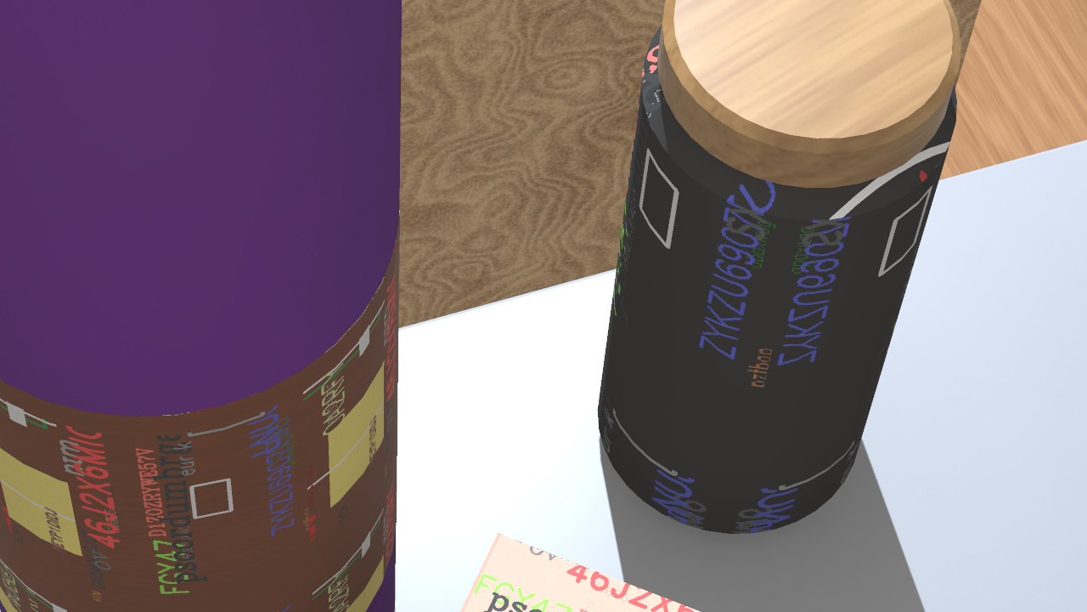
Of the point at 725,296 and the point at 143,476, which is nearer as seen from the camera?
the point at 143,476

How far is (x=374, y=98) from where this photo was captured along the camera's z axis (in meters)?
0.42

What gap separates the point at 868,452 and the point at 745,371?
0.09 meters

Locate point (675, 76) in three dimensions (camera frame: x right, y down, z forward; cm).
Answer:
(2.5, -4.4, 50.2)

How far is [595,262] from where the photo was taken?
1348mm

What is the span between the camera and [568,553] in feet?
2.01

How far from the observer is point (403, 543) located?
61.2 cm

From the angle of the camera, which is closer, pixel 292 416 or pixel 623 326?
pixel 292 416

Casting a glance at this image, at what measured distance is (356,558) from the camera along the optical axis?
1.745ft

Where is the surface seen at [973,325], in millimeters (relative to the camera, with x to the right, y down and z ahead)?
(107, 5, 654)

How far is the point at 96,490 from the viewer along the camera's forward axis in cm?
47.1

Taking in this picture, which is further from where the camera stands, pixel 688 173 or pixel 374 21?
pixel 688 173

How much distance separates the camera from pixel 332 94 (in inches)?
15.76

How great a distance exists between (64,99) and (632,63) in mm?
847

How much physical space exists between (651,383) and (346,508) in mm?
93

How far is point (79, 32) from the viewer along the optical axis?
1.230 feet

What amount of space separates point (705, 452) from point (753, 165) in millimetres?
103
